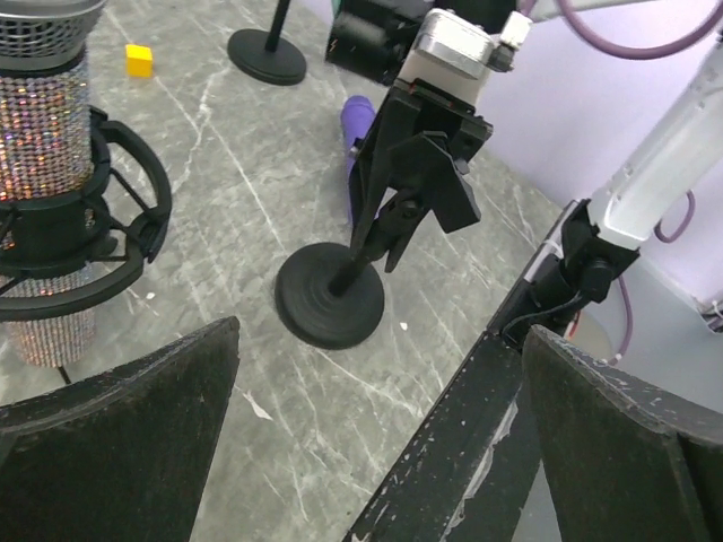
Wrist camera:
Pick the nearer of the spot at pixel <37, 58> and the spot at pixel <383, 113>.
spot at pixel <37, 58>
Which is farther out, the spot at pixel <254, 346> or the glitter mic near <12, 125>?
spot at pixel <254, 346>
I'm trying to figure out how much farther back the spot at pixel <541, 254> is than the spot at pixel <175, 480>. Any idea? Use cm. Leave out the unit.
57.5
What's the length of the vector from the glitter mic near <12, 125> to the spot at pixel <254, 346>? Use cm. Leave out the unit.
31.4
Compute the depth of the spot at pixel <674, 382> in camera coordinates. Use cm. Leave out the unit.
62.2
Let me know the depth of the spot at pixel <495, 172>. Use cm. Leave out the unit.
78.4
